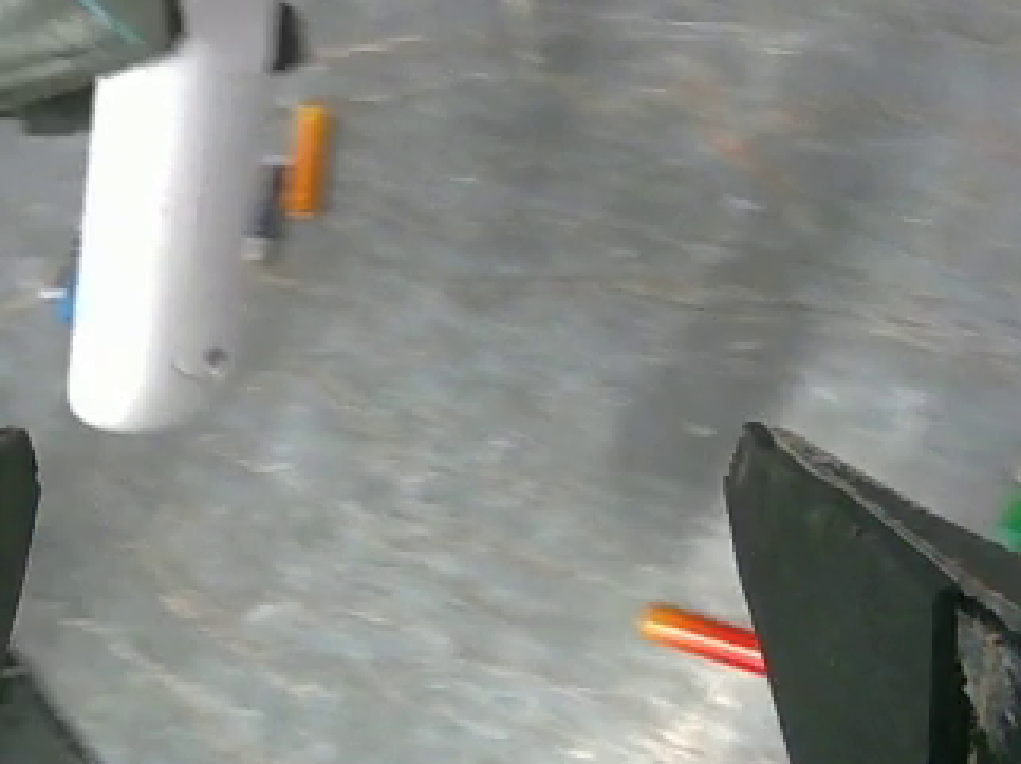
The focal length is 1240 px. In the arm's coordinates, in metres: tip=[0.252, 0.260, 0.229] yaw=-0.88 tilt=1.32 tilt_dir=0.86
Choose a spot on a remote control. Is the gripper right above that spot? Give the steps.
Remote control: at (179, 77)
Going straight down, the gripper lands at: (847, 630)
Offset right in the image ~ -0.062 m
Offset up in the image ~ 0.088 m
Image right, in the arm's axes = (cos(yaw), sin(yaw)) = (cos(-0.88), sin(-0.88)) = (0.637, -0.771)
Image up, in the arm's axes = (-sin(yaw), cos(yaw)) = (0.771, 0.637)
Move = offset right * image right + offset up * image up = -0.062 * (0.637, -0.771) + 0.088 * (0.771, 0.637) = (0.028, 0.104) m
Target = tip + move = (0.252, 0.260) + (0.028, 0.104) = (0.280, 0.364) m
Length of the move = sqrt(0.028**2 + 0.104**2) = 0.108 m
Lined up (within 0.02 m)? 0.108 >= 0.02, so no
